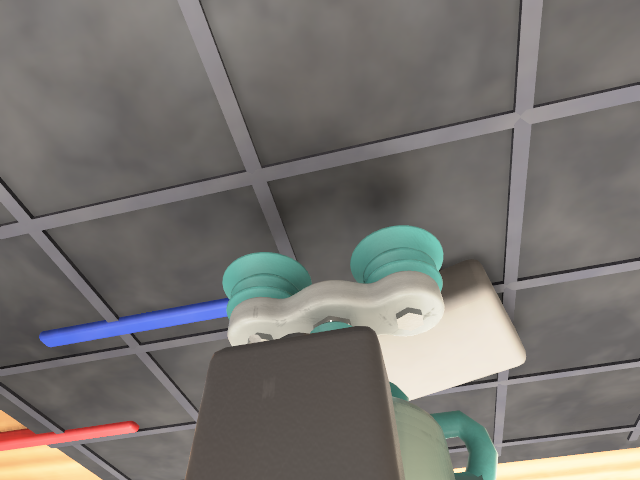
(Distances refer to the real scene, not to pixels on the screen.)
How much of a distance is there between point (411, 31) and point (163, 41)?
7.9 cm

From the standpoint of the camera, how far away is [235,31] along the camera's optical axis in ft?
0.436

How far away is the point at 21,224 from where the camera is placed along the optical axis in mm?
178

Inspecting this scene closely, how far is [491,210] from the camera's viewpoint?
0.180 metres

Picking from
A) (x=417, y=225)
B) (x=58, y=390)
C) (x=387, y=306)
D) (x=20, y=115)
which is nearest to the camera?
(x=387, y=306)

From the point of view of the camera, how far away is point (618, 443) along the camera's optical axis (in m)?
0.329

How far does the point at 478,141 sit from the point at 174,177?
11.8 cm

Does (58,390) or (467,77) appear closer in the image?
(467,77)

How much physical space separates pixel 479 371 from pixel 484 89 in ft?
0.476

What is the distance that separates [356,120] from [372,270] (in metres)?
0.055

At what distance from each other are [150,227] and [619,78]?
0.611 feet

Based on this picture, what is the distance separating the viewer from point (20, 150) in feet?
0.518

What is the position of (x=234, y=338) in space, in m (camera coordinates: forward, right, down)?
(0.137, -0.028, 0.032)

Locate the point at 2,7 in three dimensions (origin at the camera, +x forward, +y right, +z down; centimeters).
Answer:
(12.7, -9.5, -7.0)

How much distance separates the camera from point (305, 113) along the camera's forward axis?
151 mm

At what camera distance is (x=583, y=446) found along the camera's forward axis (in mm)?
331

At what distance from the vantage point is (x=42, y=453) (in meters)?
0.335

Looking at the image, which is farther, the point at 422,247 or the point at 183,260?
the point at 183,260

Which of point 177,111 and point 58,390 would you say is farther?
point 58,390

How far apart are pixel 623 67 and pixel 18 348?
1.013 feet

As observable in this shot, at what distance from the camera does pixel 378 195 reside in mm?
174

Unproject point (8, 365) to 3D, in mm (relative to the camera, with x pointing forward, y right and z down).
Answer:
(246, -180, 73)

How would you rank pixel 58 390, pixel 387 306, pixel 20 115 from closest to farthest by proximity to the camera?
pixel 387 306
pixel 20 115
pixel 58 390
